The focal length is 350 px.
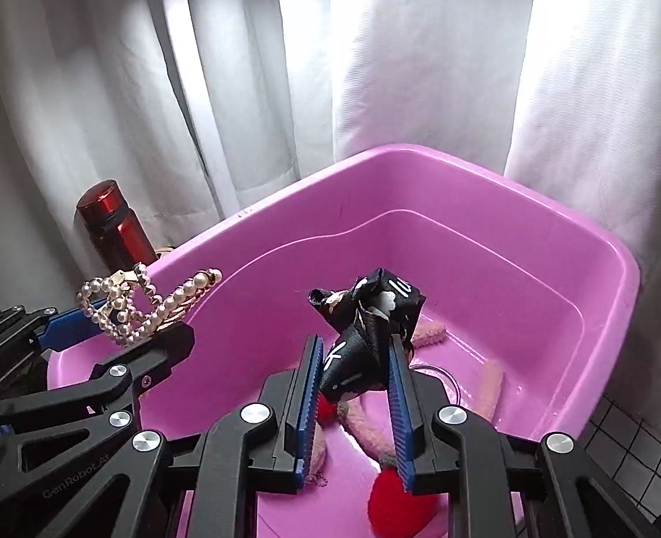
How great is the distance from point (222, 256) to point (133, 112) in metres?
0.294

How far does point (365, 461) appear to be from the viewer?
287 millimetres

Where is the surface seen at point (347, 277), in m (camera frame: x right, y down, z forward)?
(0.017, 0.008, 0.354)

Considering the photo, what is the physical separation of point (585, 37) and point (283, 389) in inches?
9.41

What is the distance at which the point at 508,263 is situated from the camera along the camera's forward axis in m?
0.273

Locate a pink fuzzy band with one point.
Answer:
[490, 385]

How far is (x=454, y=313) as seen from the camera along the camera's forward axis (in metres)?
0.357

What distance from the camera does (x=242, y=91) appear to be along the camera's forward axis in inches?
16.66

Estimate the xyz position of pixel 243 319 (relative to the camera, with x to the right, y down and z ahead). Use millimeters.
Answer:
(-75, 43, 296)

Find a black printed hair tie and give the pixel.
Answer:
(368, 327)

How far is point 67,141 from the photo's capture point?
36.3cm

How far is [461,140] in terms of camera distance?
1.011ft

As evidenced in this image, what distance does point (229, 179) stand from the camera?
1.546 feet

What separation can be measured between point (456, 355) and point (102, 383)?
331 mm

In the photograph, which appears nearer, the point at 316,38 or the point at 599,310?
the point at 599,310

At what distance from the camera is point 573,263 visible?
218mm

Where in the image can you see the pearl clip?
(143, 304)

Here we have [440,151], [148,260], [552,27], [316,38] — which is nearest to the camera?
[552,27]

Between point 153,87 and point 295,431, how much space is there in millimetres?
438
